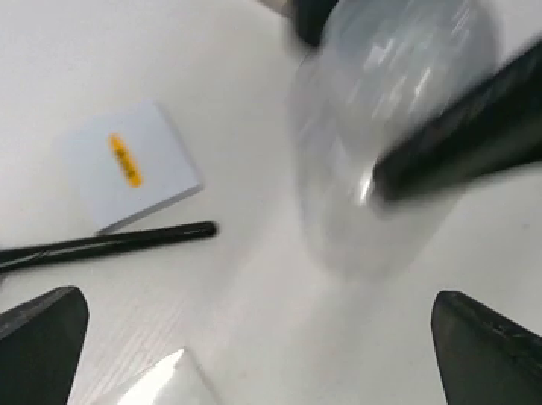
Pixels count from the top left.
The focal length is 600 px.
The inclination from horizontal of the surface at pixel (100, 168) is 2°.
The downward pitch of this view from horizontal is 69°.
